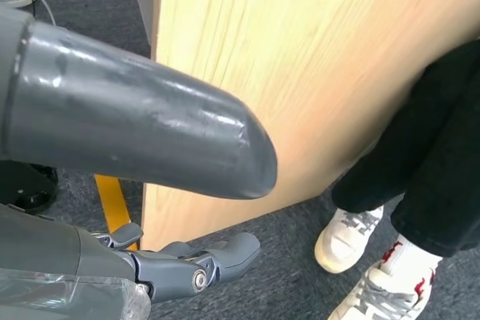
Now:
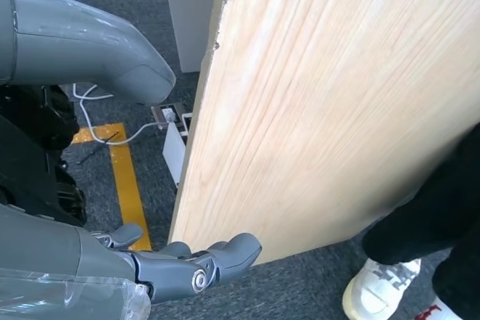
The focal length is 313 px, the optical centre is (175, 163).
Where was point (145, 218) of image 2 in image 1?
[121, 189]
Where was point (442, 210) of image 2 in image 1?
[399, 152]
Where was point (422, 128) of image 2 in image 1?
[376, 70]
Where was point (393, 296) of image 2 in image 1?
[359, 241]
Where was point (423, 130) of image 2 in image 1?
[377, 72]
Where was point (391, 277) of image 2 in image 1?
[357, 224]
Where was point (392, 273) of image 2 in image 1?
[358, 221]
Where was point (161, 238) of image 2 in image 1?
[138, 206]
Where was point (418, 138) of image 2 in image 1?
[373, 81]
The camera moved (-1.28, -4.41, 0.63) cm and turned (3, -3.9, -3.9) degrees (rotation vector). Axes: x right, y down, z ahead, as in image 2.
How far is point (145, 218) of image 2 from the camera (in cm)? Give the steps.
Same point in image 1: (121, 189)
Lens distortion: small
Corrected for the turn = (121, 189) rotated by (-3, 3.9, 3.9) degrees = (140, 202)
Parallax in y = 202 - 218 = -16 px
Pixels from centre = 202 - 163 = 39 px
Depth = (focal length * move down - pixels from centre * move ahead) / parallax = (313 * (-4.41) - 39 * 0.63) / (-16) = (-1380.33 - 24.57) / (-16) = -1404.9 / (-16) = 87.8 cm
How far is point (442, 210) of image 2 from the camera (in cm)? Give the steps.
Same point in image 1: (399, 152)
Lens distortion: small
Corrected for the turn = (399, 152) rotated by (-3, 3.9, 3.9) degrees = (433, 185)
Parallax in y = 185 - 210 = -25 px
Pixels from centre = 185 - 163 = 22 px
Depth = (focal length * move down - pixels from centre * move ahead) / parallax = (313 * (-4.41) - 22 * 0.63) / (-25) = (-1380.33 - 13.86) / (-25) = -1394.19 / (-25) = 55.8 cm
